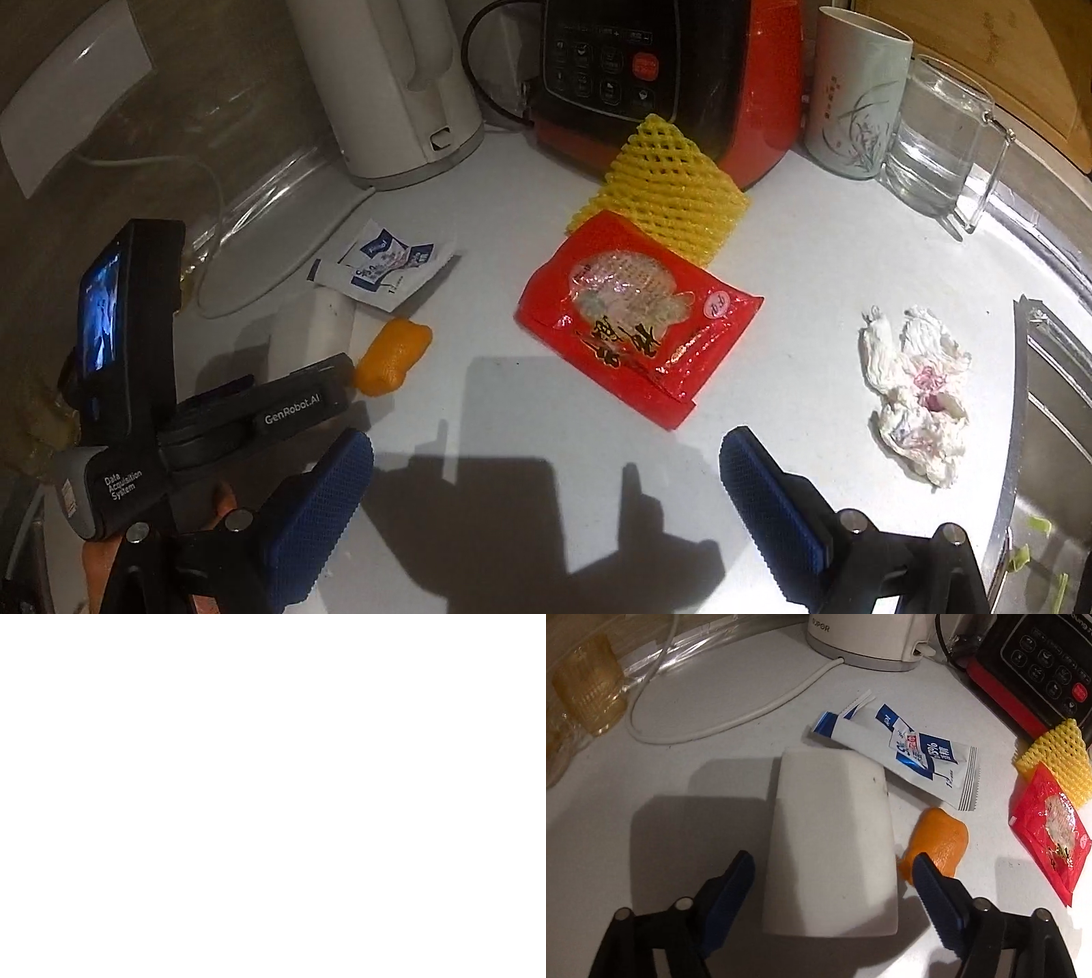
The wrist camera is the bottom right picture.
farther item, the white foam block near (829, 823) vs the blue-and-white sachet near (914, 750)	the blue-and-white sachet
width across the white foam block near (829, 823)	6 cm
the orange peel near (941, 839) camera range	13 cm
